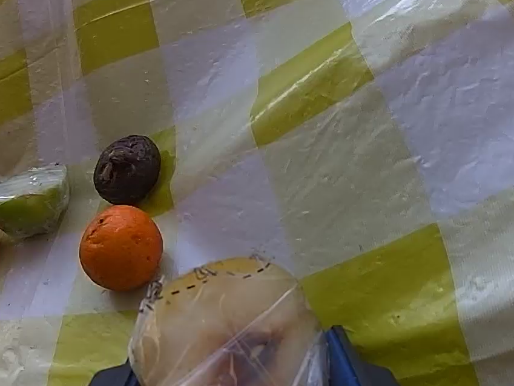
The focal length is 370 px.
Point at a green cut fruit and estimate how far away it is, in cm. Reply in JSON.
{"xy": [25, 204], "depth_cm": 18.7}
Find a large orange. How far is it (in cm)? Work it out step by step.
Position in the image: (119, 251)
Edges: (105, 287), (137, 208)
Size in the image = √((137 − 105)² + (287 − 208)²) = 85 px
True size ≈ 3.8 cm
Depth = focal length × true size ÷ size in the image = 370 × 3.8 ÷ 85 = 16.5 cm
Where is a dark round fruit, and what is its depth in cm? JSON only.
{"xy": [129, 166], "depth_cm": 19.3}
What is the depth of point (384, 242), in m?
0.106
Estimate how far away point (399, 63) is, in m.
0.105
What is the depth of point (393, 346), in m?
0.102
